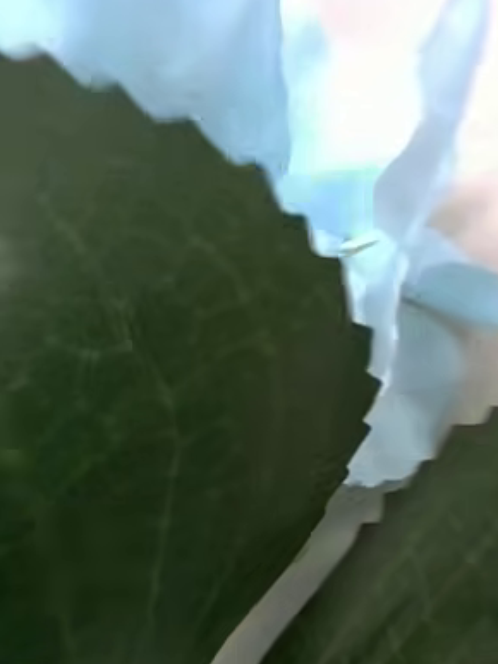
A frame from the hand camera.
In camera coordinates, the spot at pixel 462,369 has a depth of 132 millimetres.
The direct distance between the spot at pixel 428,230 and the spot at pixel 364,31 works out to 44 millimetres.
Seen from the camera, the spot at pixel 364,31 lies at a depth of 144 millimetres.
The camera sees the spot at pixel 450,263 at a depth of 134 millimetres.
The camera sees the spot at pixel 349,95 at a depth of 141 millimetres.
The spot at pixel 457,160 lies at roughly 139 millimetres from the camera.
